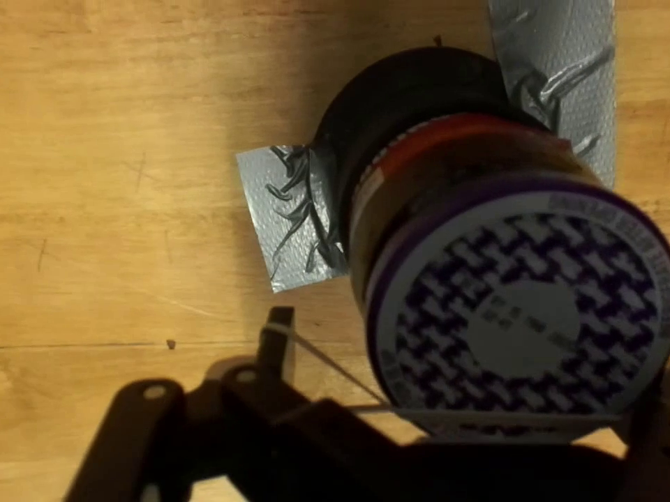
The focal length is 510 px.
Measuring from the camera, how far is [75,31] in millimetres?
211

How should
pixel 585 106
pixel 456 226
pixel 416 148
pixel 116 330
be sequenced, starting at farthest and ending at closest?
pixel 116 330 > pixel 585 106 > pixel 416 148 > pixel 456 226

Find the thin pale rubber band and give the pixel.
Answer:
[337, 366]

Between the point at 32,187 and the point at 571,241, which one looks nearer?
the point at 571,241

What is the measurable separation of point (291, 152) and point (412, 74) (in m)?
0.062

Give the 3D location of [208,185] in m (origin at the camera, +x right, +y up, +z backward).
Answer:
(-0.058, 0.030, -0.236)

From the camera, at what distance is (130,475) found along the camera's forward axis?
0.278 ft

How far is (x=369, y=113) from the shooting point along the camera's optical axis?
7.93 inches

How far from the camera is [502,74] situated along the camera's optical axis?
0.700 ft

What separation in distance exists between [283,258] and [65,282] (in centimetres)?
11.0

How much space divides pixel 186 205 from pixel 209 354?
0.082 metres

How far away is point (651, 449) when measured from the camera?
85 millimetres

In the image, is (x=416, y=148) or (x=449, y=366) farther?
(x=416, y=148)

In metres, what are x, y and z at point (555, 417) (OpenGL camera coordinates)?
(0.050, -0.038, -0.115)

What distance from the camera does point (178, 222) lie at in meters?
0.243

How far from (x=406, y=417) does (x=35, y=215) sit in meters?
0.210

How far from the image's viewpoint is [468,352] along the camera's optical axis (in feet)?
0.360

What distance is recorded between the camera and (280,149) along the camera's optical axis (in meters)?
0.228
